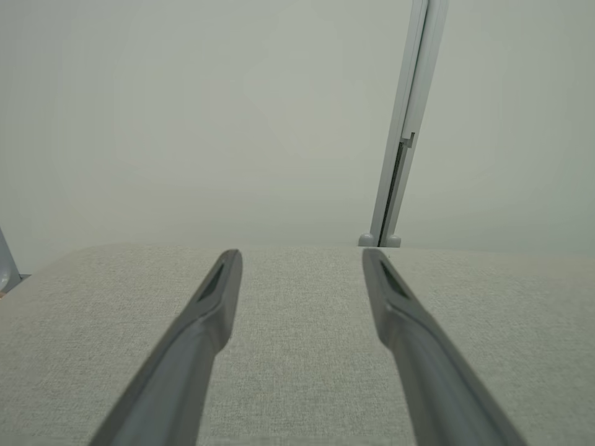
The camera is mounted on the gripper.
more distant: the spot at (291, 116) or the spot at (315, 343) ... The spot at (291, 116).
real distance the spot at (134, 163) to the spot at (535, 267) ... 83 centimeters.
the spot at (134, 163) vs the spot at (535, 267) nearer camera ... The spot at (535, 267).
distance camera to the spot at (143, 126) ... 69 centimeters.
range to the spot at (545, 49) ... 63 centimeters.
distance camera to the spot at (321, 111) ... 69 centimeters.
